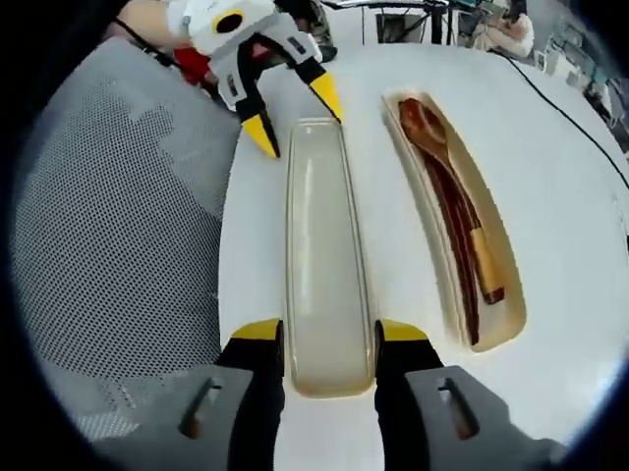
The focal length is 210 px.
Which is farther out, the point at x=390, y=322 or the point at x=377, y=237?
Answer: the point at x=377, y=237
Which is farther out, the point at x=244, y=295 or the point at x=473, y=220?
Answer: the point at x=244, y=295
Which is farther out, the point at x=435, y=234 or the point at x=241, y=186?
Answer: the point at x=241, y=186
